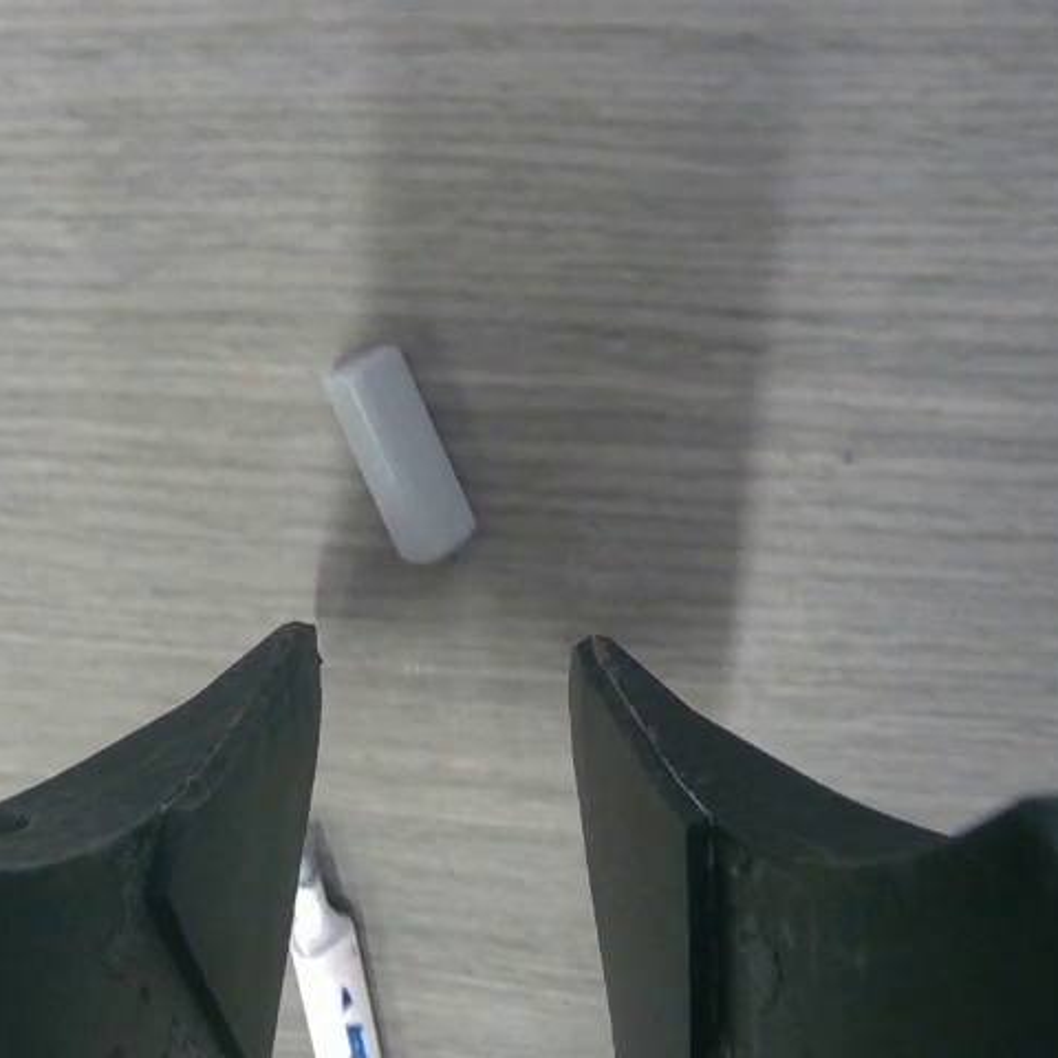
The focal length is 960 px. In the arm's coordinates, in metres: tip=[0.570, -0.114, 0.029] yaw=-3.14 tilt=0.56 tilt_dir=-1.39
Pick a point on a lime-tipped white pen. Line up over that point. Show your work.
Lime-tipped white pen: at (325, 946)
Where the gripper would land: (448, 631)
Error right in the picture ≈ -0.023 m
Error up in the picture ≈ -0.064 m
Picture right, in the arm's axes = (cos(yaw), sin(yaw)) = (cos(-3.14), sin(-3.14)) = (-1.000, -0.002)
Picture up, in the arm's axes = (-sin(yaw), cos(yaw)) = (0.002, -1.000)
Move = error right × picture right + error up × picture up = -0.023 × (-1.000, -0.002) + (-0.064) × (0.002, -1.000) = (0.023, 0.064) m
Target = tip + move = (0.570, -0.114) + (0.023, 0.064) = (0.593, -0.050) m
Distance to move = √(0.023² + 0.064²) = 0.068 m
Lined up to begin with (within 0.02 m)? 0.068 ≥ 0.02, so no
